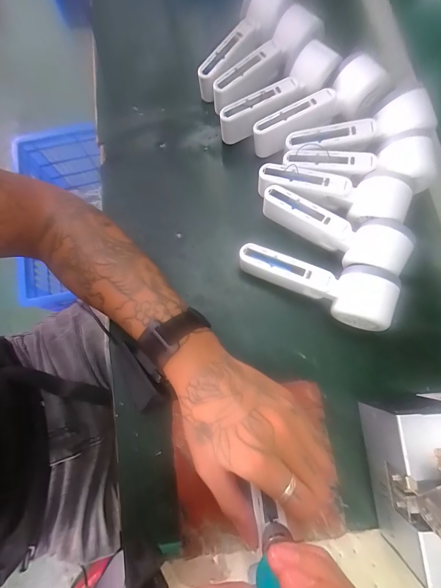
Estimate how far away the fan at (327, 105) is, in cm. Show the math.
Edge pixels: (256, 155), (381, 66)
Physical size ≈ 18.5 cm
Size in the image = √((381 - 256)² + (155 - 66)²) = 153 px
Focal length ≈ 290 px
Distance = focal length · physical size / size in the image = 290 · 18.5 / 153 = 35.1 cm
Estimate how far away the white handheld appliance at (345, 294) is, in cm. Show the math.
Edge pixels: (243, 245), (393, 320)
Physical size ≈ 18.2 cm
Size in the image = √((393 - 243)² + (320 - 245)²) = 168 px
Distance = focal length · physical size / size in the image = 290 · 18.2 / 168 = 31.4 cm
